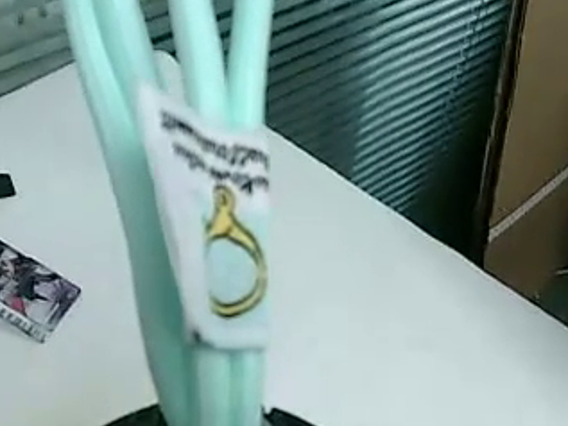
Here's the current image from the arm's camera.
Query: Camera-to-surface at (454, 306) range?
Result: 54.0 cm
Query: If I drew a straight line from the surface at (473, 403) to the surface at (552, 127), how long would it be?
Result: 82.0 cm
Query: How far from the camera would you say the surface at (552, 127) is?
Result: 121.8 cm
